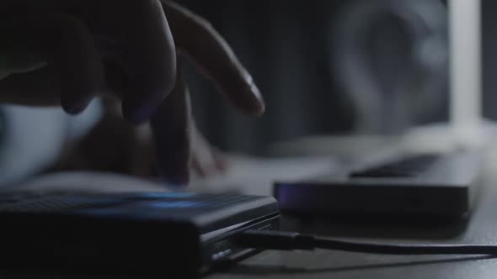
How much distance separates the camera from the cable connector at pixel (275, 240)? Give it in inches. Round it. 13 in
